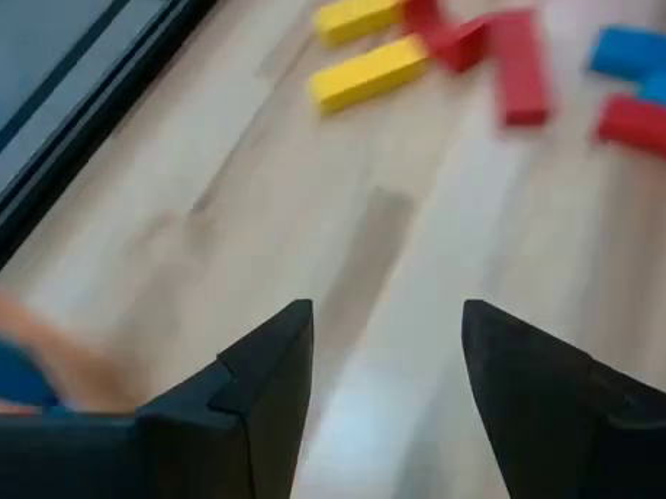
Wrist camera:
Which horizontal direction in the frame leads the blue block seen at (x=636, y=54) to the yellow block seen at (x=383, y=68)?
left

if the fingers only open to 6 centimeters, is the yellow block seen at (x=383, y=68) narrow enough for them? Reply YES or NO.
YES

